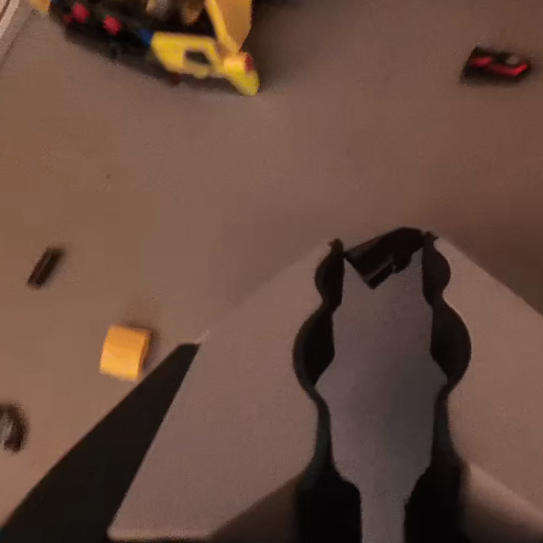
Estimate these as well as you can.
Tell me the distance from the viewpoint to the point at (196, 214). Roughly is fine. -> Around 21 cm.
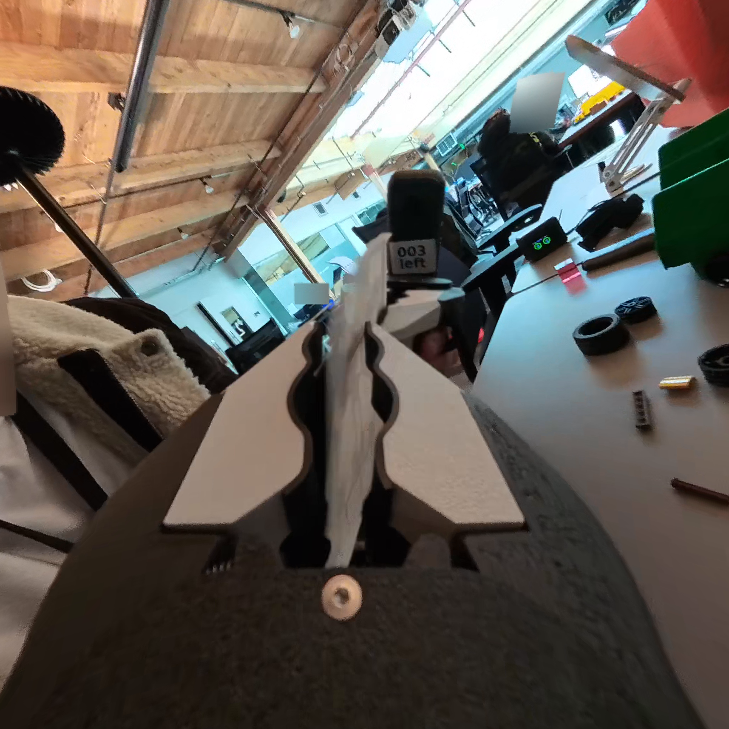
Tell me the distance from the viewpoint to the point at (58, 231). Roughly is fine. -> Around 380 cm.
